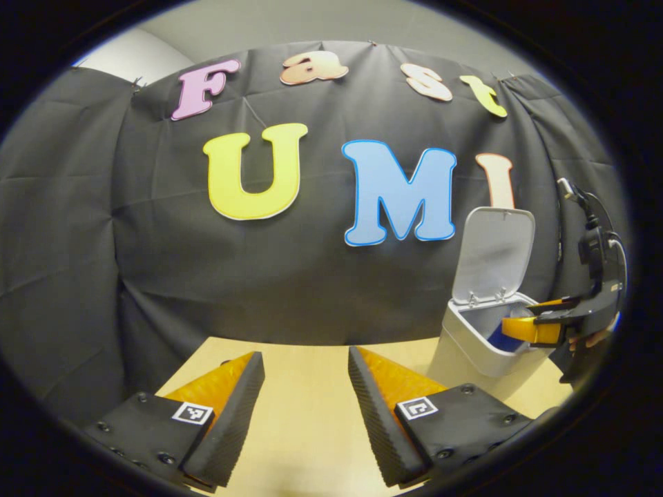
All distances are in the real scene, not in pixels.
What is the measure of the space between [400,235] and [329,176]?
27.2cm

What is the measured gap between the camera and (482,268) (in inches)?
14.45

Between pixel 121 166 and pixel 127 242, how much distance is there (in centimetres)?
40.0

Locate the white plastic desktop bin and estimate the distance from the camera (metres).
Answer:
[467,348], 0.271 metres

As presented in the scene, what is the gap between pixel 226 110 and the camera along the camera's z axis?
1.819 feet

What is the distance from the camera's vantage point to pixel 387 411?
0.071 m

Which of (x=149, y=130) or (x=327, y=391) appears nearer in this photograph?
(x=327, y=391)

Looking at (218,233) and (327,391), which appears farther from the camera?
(218,233)

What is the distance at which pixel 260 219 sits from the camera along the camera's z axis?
606mm

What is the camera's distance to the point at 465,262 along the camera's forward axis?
0.364 metres

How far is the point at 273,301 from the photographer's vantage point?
644mm

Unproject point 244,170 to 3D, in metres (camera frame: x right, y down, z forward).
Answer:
(-0.254, -0.271, 0.588)

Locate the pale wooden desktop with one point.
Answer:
[309, 428]

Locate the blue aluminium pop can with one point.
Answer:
[498, 338]

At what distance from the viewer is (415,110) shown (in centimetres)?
56.0

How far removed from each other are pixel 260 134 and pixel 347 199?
13.98 inches

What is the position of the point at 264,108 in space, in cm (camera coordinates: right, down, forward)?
(-19.4, -52.1, 56.1)

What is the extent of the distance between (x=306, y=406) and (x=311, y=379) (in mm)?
112

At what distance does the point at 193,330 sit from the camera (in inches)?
26.15
